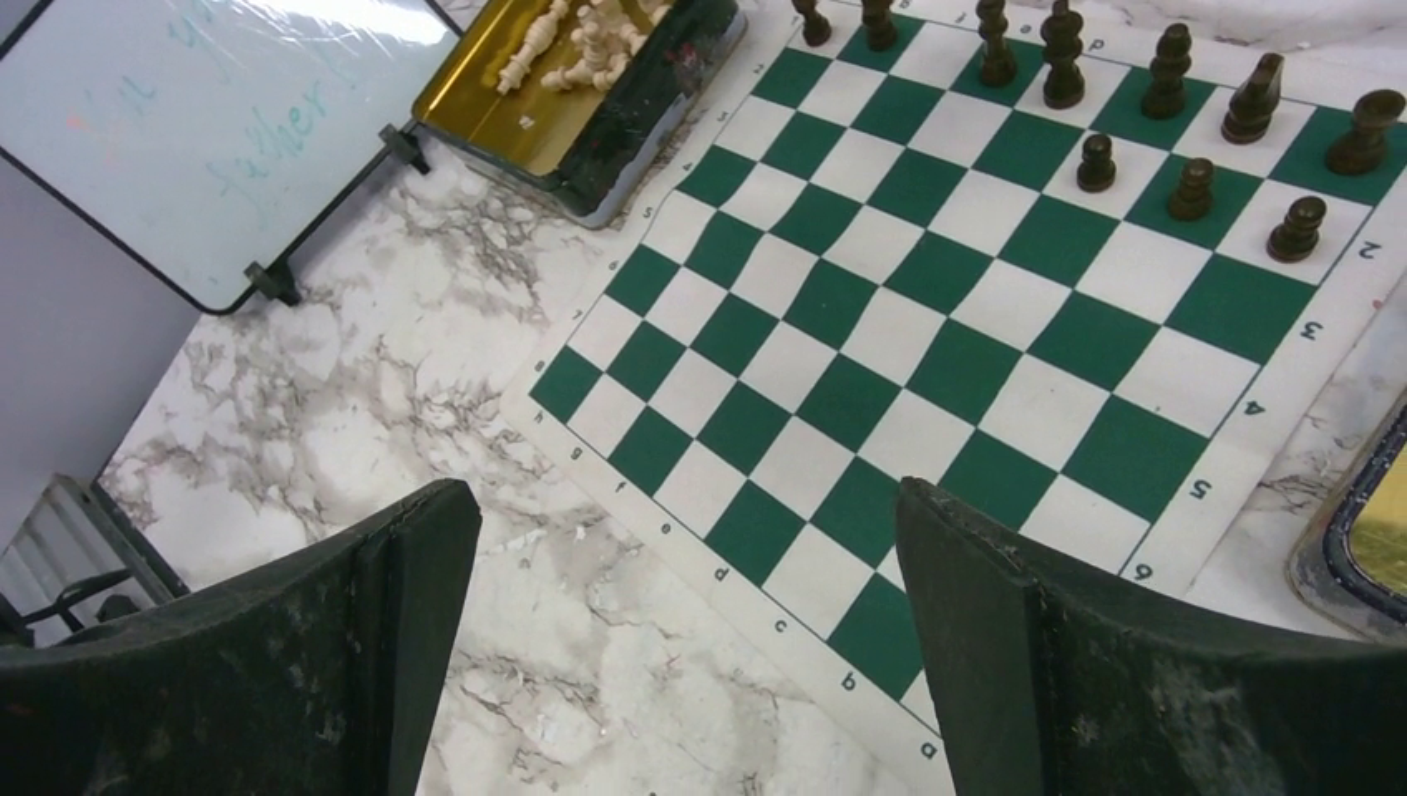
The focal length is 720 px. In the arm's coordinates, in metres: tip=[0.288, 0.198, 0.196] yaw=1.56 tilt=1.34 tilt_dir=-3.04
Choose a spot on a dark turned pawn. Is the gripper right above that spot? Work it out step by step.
Dark turned pawn: pixel (1291, 241)
Where the gripper would land: (881, 617)
Error right in the image: about 0.173 m
Error up in the image: about 0.122 m
Image right, in the arm's axes = (cos(yaw), sin(yaw)) = (cos(1.56), sin(1.56)) = (0.011, 1.000)
Image up, in the arm's axes = (-sin(yaw), cos(yaw)) = (-1.000, 0.011)
Move = error right * image right + error up * image up = 0.173 * (0.011, 1.000) + 0.122 * (-1.000, 0.011) = (-0.120, 0.174) m
New position = tip + move = (0.288, 0.198) + (-0.120, 0.174) = (0.168, 0.372) m
Length of the move = sqrt((-0.120)^2 + 0.174^2) = 0.211 m
Lined up (within 0.02 m)? 0.211 >= 0.02, so no
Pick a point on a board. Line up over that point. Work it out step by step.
Board: pixel (871, 314)
Where the gripper would land: (881, 617)
Error right in the image: about 0.012 m
Error up in the image: about 0.138 m
Image right, in the arm's axes = (cos(yaw), sin(yaw)) = (cos(1.56), sin(1.56)) = (0.011, 1.000)
Image up, in the arm's axes = (-sin(yaw), cos(yaw)) = (-1.000, 0.011)
Move = error right * image right + error up * image up = 0.012 * (0.011, 1.000) + 0.138 * (-1.000, 0.011) = (-0.138, 0.014) m
New position = tip + move = (0.288, 0.198) + (-0.138, 0.014) = (0.150, 0.212) m
Length of the move = sqrt((-0.138)^2 + 0.014^2) = 0.139 m
Lined up already (within 0.02 m)? 0.139 >= 0.02, so no
